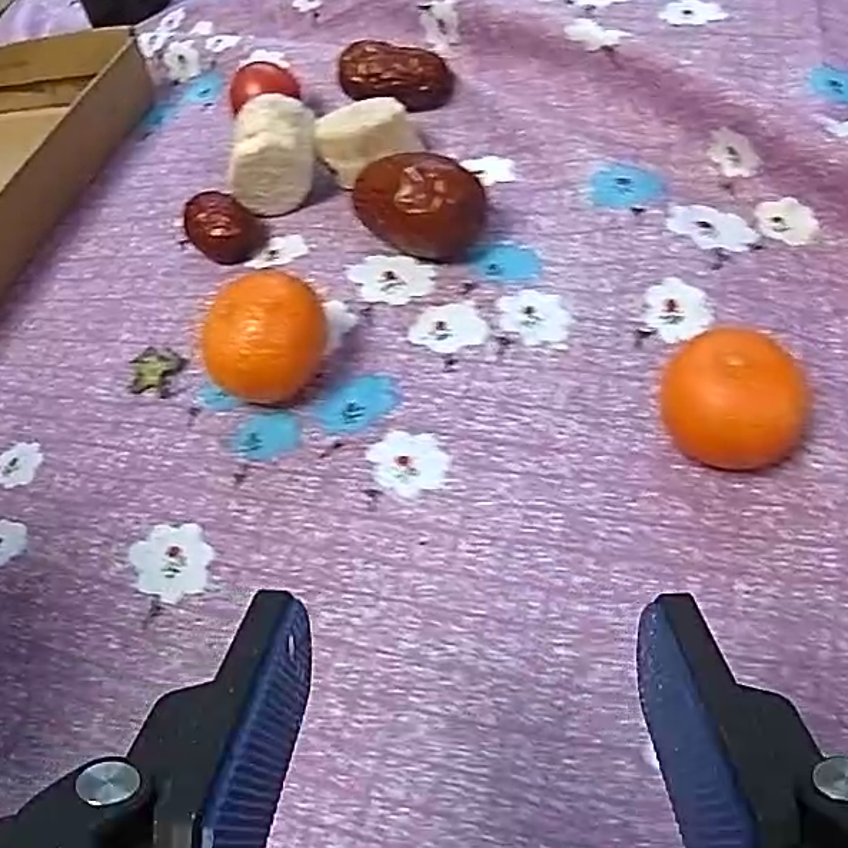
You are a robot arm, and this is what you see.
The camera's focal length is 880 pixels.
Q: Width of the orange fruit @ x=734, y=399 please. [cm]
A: 3.4 cm
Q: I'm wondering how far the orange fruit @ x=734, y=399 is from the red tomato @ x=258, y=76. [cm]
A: 22.7 cm
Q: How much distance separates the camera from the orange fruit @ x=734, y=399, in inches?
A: 7.3 in
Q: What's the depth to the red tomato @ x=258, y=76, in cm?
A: 31.8 cm
